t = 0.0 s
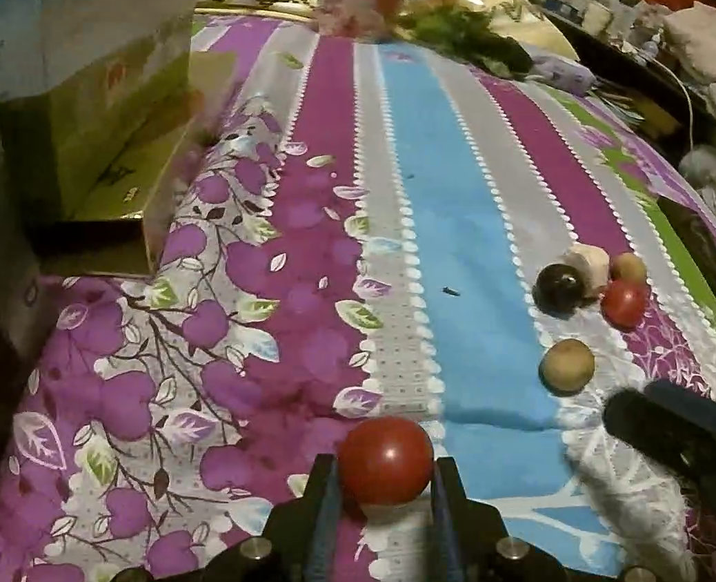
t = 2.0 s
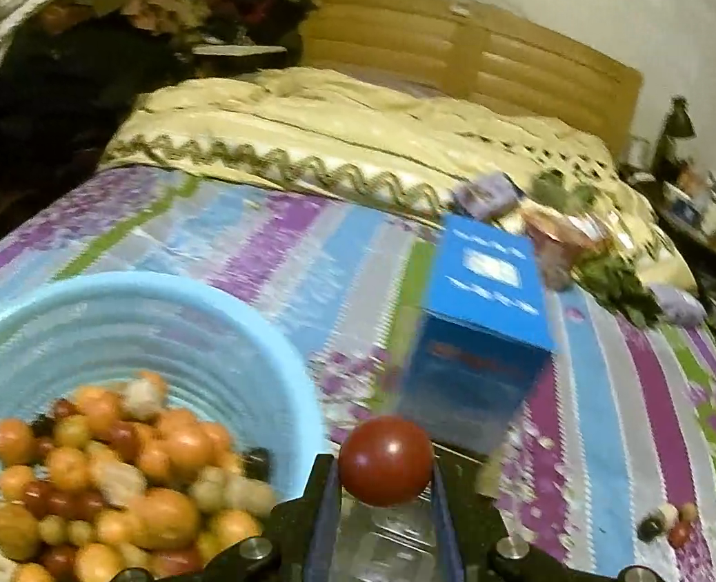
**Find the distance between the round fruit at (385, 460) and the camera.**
10.2 centimeters

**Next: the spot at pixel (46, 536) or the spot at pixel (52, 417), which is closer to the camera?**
the spot at pixel (46, 536)

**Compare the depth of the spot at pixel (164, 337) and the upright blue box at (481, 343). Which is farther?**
the spot at pixel (164, 337)

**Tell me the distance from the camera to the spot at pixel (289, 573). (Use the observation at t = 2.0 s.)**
6.6 centimeters

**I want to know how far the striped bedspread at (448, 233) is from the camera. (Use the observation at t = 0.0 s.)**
22.2 centimeters

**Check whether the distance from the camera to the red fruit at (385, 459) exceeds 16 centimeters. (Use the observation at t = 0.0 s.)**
no

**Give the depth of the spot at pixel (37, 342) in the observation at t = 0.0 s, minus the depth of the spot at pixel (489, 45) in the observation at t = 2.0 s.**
-134.8 centimeters

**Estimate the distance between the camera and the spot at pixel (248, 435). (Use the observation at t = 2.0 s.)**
32.5 centimeters

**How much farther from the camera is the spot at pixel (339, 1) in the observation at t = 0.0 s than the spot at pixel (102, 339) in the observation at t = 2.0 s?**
10.3 centimeters

